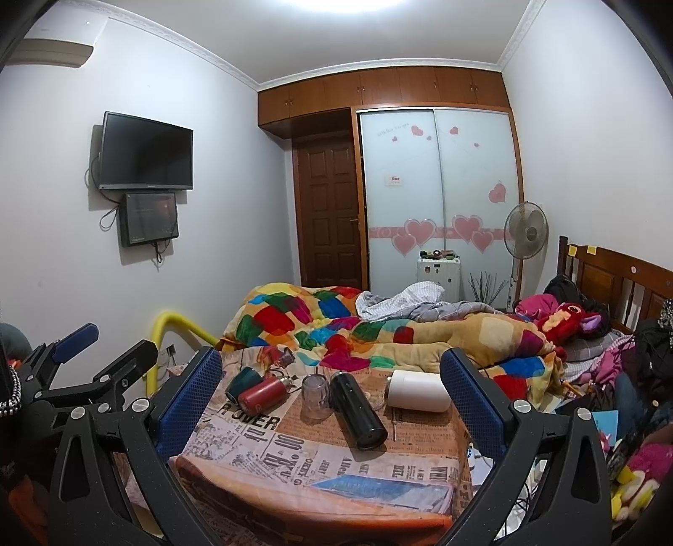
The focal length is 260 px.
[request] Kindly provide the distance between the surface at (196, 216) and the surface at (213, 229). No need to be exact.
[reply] Best guess: 21 cm.
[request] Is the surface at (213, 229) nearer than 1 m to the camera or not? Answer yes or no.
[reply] no
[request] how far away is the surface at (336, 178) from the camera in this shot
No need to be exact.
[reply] I'd say 292 cm.
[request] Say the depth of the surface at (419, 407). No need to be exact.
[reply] About 46 cm.
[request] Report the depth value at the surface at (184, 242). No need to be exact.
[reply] Roughly 158 cm.
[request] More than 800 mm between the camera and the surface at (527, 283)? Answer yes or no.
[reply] yes
